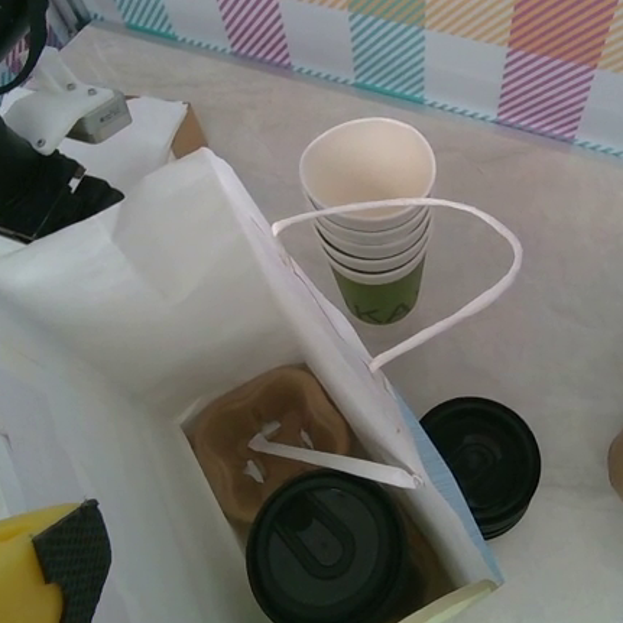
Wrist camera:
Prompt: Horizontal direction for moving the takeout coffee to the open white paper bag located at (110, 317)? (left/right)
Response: left

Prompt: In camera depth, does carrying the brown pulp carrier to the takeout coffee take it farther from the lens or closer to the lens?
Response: closer

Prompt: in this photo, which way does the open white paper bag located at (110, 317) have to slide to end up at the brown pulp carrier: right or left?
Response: right

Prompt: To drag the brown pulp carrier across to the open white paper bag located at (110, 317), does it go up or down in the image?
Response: up

